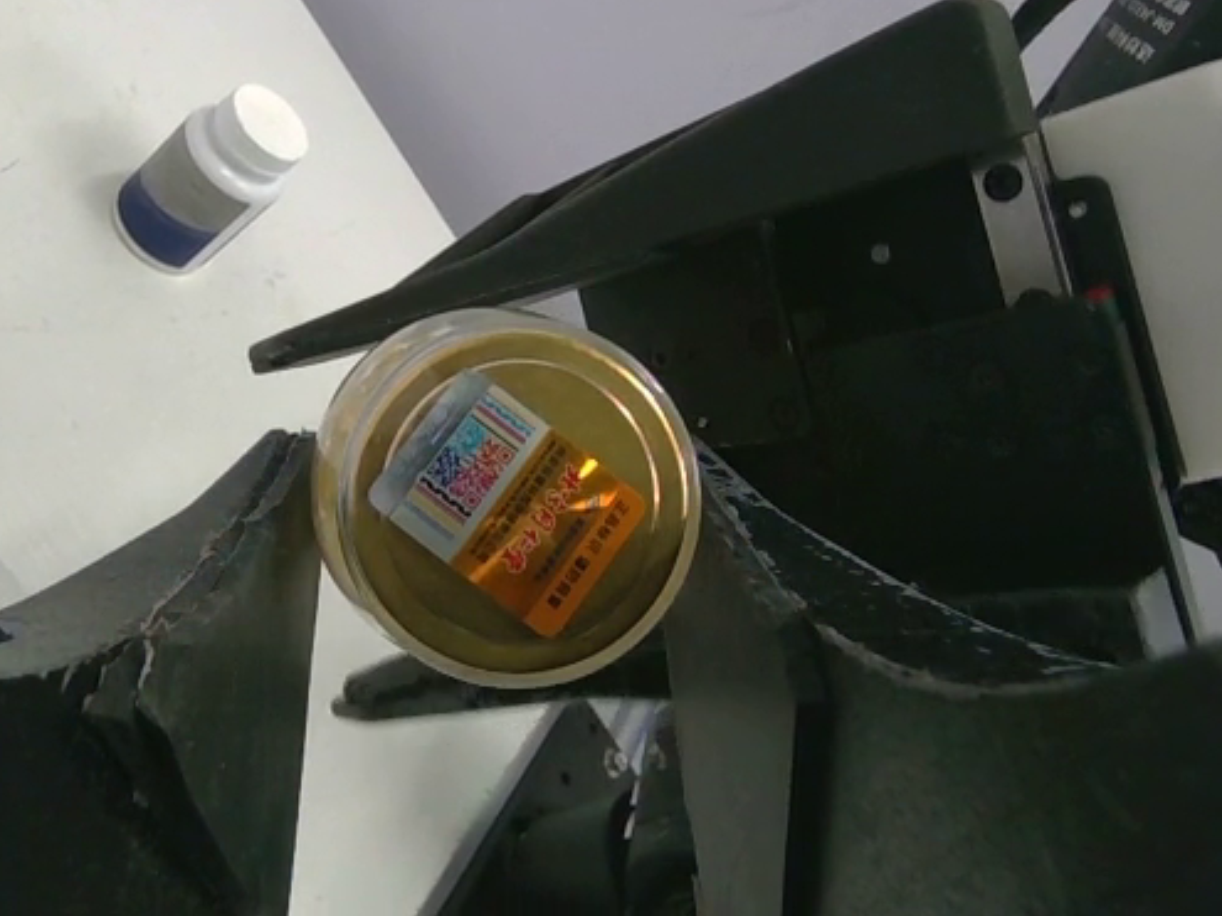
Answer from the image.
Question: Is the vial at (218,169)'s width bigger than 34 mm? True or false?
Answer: True

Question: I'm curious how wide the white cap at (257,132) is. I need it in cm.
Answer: 3.7 cm

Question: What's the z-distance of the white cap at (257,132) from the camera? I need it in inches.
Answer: 15.6 in

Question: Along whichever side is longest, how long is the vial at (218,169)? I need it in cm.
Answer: 9.5 cm

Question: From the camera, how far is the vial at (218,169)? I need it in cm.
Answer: 39.9 cm

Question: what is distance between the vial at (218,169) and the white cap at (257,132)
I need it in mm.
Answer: 23 mm

